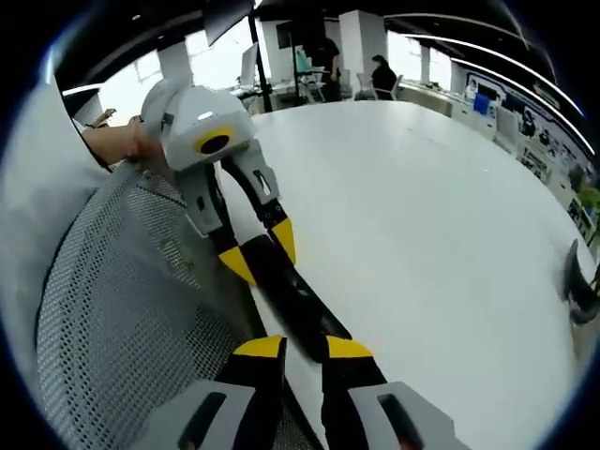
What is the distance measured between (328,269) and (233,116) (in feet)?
0.539

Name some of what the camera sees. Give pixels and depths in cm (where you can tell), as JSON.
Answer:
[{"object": "mesh chair", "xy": [122, 308]}, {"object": "remote", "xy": [293, 296], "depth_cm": 16.8}]

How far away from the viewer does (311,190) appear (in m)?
0.295

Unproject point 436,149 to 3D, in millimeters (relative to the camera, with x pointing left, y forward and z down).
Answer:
(-348, 387, -234)

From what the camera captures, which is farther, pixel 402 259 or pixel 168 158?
pixel 402 259

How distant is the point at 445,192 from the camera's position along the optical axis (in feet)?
0.886

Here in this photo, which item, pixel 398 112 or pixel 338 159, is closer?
pixel 338 159

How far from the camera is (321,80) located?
1673 millimetres

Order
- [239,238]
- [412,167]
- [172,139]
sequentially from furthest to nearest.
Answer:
[412,167], [239,238], [172,139]

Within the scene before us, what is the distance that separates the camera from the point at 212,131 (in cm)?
10.4

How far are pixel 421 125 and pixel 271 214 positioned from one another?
27.54 inches

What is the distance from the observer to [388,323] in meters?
0.157

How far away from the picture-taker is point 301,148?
0.404 meters

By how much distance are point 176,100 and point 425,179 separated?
1.223ft

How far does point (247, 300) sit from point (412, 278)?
0.569 ft

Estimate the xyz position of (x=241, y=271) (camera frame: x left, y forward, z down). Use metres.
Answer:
(0.057, 0.179, 0.030)

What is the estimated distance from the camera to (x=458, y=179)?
11.68 inches

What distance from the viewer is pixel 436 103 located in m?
1.830
